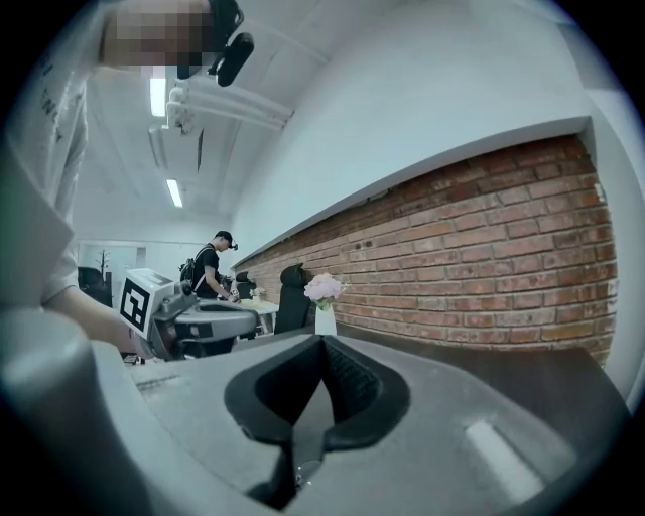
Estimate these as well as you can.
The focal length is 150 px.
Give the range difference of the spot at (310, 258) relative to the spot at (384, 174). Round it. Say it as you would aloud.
sixty-two centimetres
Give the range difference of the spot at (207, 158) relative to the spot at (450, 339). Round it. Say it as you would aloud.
one hundred fifty-five centimetres
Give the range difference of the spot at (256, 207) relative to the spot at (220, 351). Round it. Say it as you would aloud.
one hundred eighty-one centimetres
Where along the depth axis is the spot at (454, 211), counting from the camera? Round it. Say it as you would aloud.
forty-seven centimetres
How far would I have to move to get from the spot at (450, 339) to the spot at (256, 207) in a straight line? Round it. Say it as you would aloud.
two hundred thirty-five centimetres
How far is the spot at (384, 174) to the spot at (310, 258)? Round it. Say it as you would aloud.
eighty centimetres
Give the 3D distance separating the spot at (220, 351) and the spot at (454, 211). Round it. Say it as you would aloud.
seventy-nine centimetres
